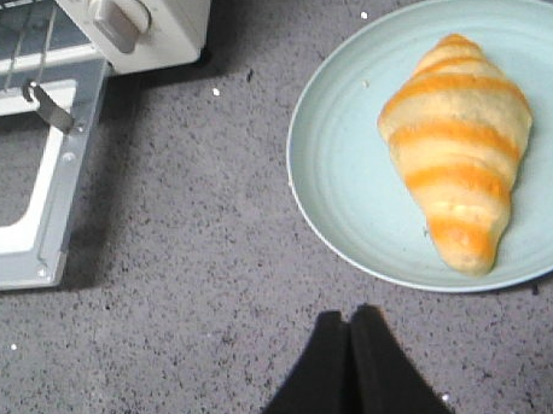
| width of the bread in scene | 7.6cm |
